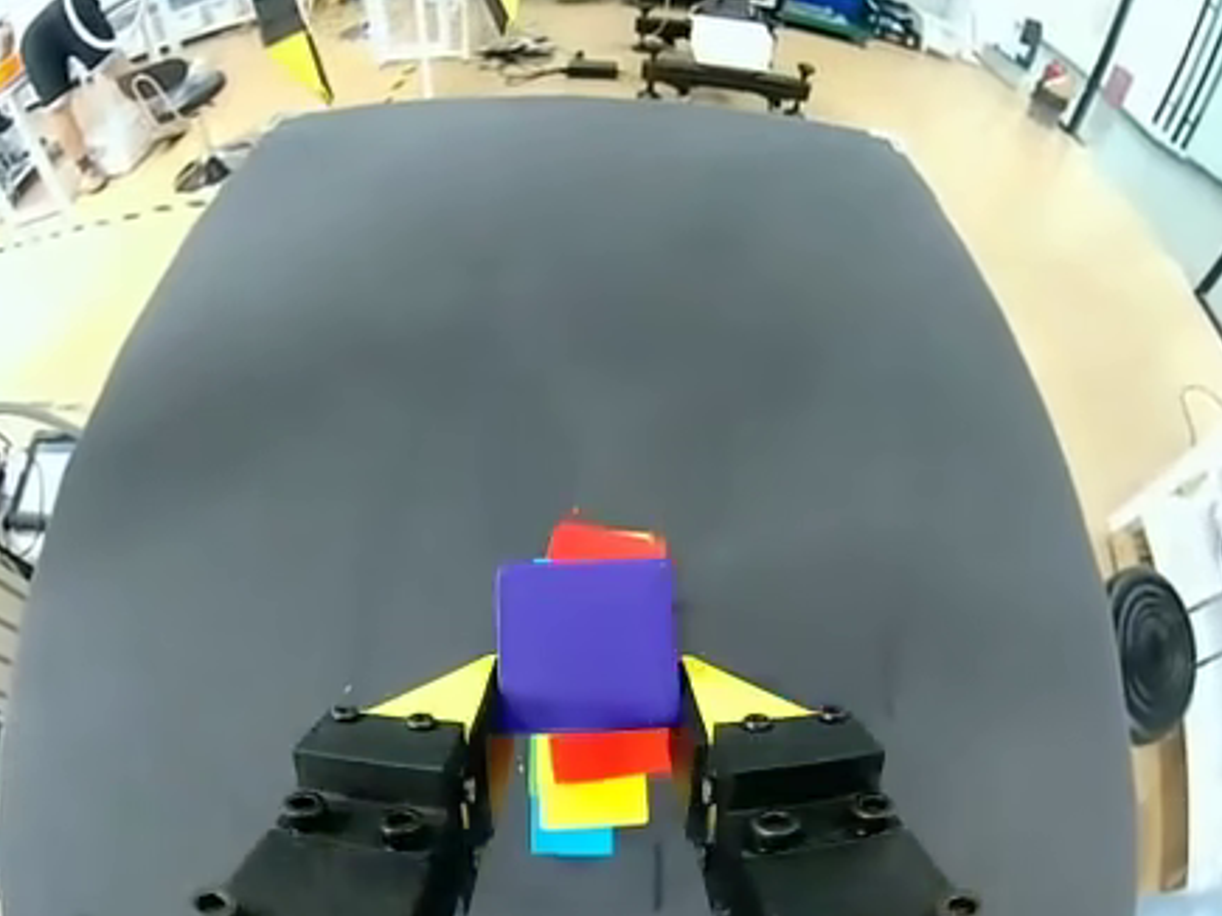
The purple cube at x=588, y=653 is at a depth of 9.0 centimeters.
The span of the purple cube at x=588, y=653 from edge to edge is 2.9 centimeters.
